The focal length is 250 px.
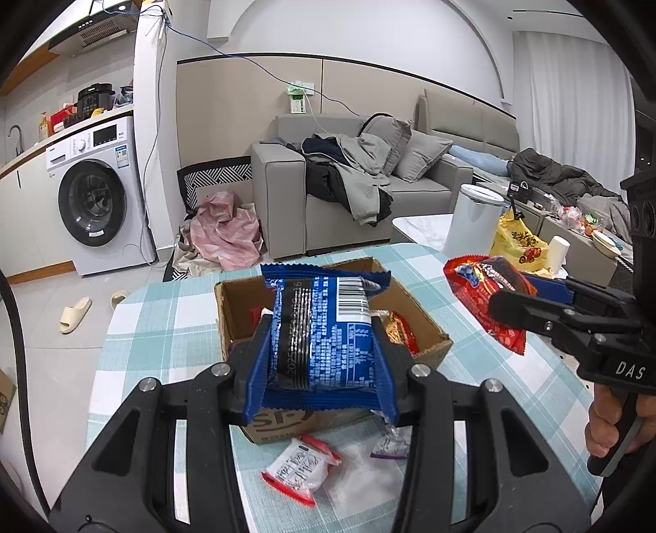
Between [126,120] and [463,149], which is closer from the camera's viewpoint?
[126,120]

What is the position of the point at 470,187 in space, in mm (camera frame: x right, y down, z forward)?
(546, -257, 790)

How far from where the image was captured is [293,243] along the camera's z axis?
1.757 metres

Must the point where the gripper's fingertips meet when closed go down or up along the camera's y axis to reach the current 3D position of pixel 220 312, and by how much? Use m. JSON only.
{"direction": "down", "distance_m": 0.036}

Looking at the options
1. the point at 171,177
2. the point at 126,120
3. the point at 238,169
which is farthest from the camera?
the point at 238,169

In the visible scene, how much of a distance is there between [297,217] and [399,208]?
0.750 m

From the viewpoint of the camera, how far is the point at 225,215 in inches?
87.32

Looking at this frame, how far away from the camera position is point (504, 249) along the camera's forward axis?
34.64 inches

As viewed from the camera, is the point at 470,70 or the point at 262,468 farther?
the point at 470,70

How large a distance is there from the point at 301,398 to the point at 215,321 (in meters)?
0.429

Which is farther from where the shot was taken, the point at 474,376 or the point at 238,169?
the point at 238,169

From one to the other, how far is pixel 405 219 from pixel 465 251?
0.471 m

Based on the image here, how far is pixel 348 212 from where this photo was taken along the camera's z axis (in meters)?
1.662

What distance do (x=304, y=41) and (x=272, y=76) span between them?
1.710 feet

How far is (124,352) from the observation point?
0.361 metres

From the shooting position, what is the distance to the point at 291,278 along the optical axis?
136 millimetres

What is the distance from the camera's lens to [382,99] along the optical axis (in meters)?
2.281

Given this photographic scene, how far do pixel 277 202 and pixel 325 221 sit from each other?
36.5 cm

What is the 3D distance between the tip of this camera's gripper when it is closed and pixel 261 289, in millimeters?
271

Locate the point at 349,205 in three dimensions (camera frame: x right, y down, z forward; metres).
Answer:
(0.175, -0.342, 1.611)

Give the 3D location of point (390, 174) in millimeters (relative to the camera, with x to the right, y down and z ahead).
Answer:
(605, -730, 2084)

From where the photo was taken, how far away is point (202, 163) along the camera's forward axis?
7.030 ft

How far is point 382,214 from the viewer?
5.540 feet

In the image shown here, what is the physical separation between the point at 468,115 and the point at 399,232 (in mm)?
2633

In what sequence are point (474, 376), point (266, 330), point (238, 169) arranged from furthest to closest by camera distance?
point (238, 169) → point (474, 376) → point (266, 330)

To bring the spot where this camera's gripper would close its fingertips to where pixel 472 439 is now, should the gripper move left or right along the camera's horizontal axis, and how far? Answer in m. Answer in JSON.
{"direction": "right", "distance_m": 0.047}

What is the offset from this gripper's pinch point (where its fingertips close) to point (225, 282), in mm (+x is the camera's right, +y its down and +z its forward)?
(-145, 3, 230)
